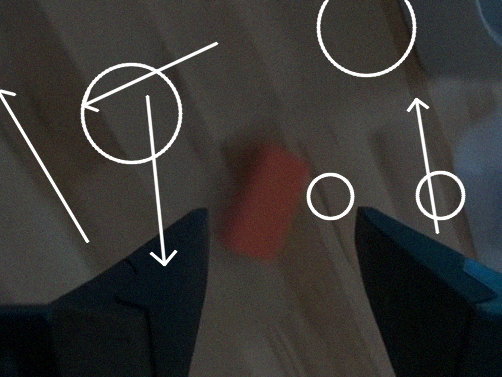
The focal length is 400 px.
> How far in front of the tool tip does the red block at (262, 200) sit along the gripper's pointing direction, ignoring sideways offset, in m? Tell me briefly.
Looks like 0.101m.
